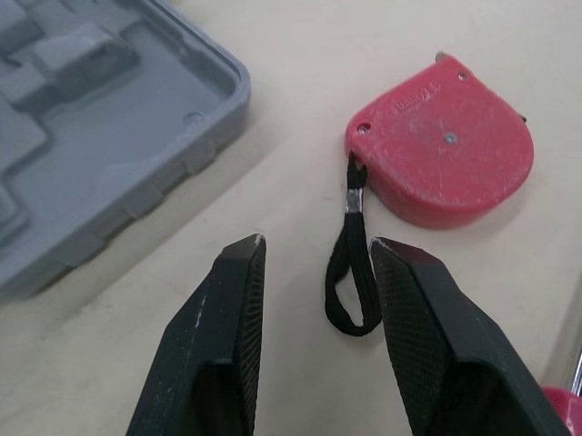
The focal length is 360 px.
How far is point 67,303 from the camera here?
0.118m

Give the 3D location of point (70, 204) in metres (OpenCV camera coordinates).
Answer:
(-0.077, -0.006, 0.124)

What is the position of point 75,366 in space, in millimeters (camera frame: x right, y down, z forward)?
(-68, 46, 111)

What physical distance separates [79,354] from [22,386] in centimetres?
1.8

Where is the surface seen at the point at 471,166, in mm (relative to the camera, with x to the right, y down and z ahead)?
(64, -19, 126)

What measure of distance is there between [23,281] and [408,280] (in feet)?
0.366

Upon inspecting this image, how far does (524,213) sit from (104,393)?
0.519 feet

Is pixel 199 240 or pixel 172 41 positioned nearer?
pixel 199 240

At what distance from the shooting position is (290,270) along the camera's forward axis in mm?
124

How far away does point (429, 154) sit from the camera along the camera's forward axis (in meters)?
0.128

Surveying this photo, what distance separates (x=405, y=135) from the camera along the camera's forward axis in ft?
0.430

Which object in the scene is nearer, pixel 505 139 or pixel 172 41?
pixel 505 139

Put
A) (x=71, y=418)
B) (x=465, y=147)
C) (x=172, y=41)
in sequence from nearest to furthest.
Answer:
(x=71, y=418), (x=465, y=147), (x=172, y=41)

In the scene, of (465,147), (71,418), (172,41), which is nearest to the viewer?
(71,418)

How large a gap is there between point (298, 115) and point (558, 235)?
109 millimetres

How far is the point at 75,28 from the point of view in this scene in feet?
0.500

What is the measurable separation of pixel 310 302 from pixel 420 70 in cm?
11.6

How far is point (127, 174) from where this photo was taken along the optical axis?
0.382ft

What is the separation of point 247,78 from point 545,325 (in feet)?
0.439

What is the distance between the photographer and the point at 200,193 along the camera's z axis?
0.134 meters

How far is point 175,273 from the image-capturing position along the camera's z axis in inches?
4.84

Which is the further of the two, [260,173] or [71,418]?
[260,173]

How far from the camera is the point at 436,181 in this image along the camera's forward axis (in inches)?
4.86
